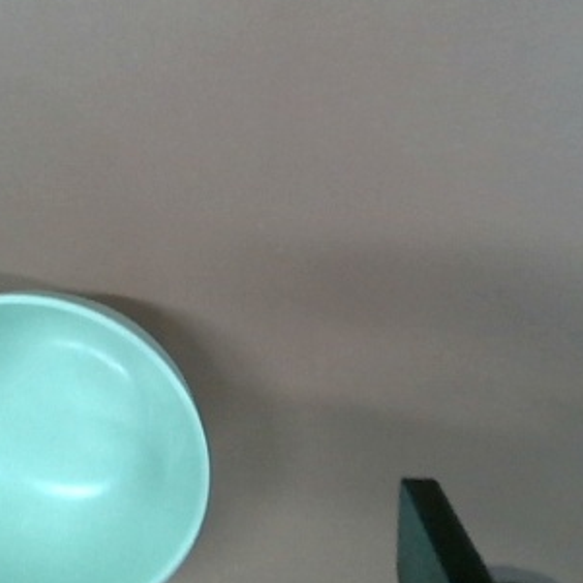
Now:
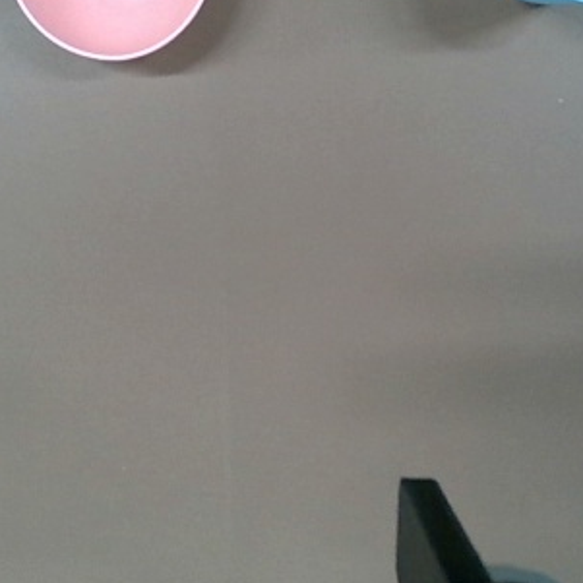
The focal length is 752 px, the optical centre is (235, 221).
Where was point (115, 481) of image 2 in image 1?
out of view
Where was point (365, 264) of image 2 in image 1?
[468, 339]
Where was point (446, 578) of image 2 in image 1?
on the gripper
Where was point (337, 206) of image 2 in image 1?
[451, 234]
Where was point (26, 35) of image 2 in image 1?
out of view
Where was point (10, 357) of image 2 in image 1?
out of view
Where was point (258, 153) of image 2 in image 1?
[343, 113]
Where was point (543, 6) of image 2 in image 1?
out of view
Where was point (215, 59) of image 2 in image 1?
out of view
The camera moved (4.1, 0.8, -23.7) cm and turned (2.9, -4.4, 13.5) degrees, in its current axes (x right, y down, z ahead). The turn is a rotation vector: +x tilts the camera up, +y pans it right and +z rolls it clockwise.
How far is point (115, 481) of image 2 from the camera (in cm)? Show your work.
In image 1: out of view, so can't triangulate
Estimated depth ~ 58.8 cm
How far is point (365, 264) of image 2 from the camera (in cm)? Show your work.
In image 1: (468, 339)
Lens distortion: small
Without the rotation = (468, 339) rotated by (-2.9, 4.4, -13.5) degrees = (561, 315)
Parallax in x = 561 - 365 = 196 px
Pixels from centre = 561 - 235 = 326 px
Depth = (focal length * move right - pixels from centre * move ahead) / parallax = (752 * 4.1 - 326 * (-23.7)) / 196 = (3083.2 - (-7726.2)) / 196 = 10809.4 / 196 = 55.1 cm
